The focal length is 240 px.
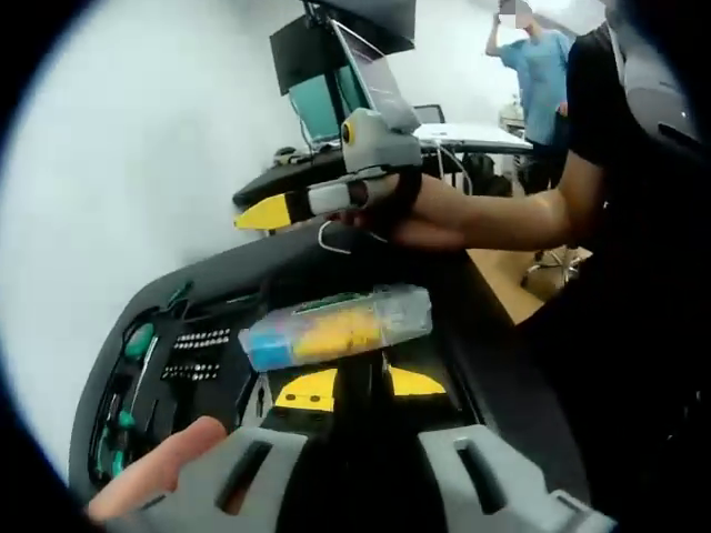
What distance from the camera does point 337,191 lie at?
0.609ft

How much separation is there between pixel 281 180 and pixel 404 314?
1.002m

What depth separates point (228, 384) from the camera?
13.0 cm

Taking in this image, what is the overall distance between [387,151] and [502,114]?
2.743 meters

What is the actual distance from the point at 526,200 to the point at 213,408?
0.364m

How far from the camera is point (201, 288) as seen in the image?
310 mm

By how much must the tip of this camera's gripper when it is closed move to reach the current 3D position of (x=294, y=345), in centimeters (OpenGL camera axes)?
(-3.5, 0.5, -0.2)

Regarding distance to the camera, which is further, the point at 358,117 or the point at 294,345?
the point at 358,117

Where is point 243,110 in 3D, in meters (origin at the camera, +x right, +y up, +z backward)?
(-0.684, 0.914, -1.032)

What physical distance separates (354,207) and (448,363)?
0.141 m

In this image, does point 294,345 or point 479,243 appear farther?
point 479,243

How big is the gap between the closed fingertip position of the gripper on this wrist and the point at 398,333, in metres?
0.028

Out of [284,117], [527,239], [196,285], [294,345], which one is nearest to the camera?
[294,345]

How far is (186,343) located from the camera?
0.172m

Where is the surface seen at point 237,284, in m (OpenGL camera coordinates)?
(-0.168, -0.024, -0.290)

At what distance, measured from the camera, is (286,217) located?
0.180m

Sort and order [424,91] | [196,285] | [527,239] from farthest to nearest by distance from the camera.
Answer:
[424,91], [196,285], [527,239]

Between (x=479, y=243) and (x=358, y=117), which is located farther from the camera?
(x=479, y=243)

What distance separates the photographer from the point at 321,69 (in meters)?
0.612

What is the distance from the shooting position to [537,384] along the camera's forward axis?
0.098 meters

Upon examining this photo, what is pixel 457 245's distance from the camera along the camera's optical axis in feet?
0.757

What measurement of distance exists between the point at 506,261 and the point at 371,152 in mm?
1435

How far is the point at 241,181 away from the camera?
1.047 metres

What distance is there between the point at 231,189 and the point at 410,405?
3.824 ft

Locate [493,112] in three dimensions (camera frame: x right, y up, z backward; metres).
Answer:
(1.478, 1.712, -1.896)

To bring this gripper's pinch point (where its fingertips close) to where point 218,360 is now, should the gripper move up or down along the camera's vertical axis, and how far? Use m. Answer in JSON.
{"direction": "down", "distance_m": 0.023}

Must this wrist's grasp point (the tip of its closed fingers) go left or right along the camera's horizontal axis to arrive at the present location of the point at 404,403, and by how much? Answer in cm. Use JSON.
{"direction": "right", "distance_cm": 1.9}
